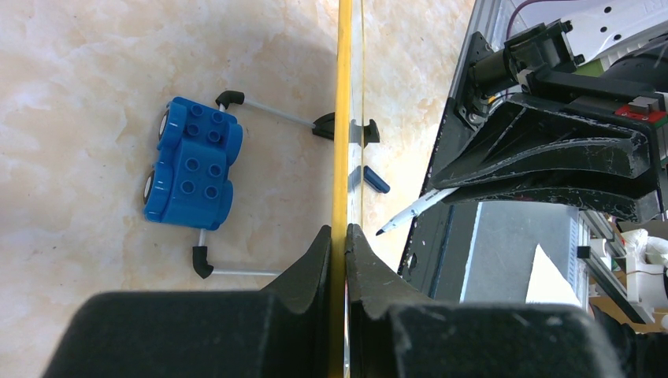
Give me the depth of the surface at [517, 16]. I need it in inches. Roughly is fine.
29 inches.

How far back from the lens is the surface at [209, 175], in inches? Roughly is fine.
10 inches, roughly.

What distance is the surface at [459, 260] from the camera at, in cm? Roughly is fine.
Roughly 47 centimeters from the viewpoint.

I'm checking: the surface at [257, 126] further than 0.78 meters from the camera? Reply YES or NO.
NO.

